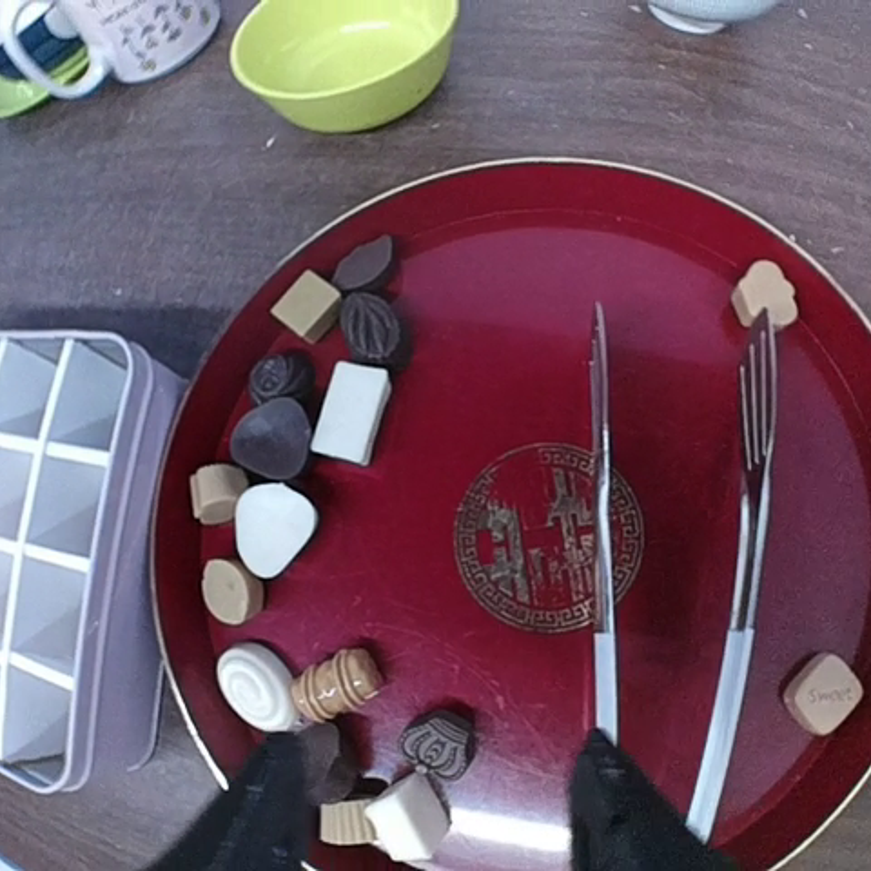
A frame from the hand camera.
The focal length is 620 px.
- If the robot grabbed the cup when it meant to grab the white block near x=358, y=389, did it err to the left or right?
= left
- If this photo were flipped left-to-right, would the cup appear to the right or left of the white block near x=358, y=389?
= right
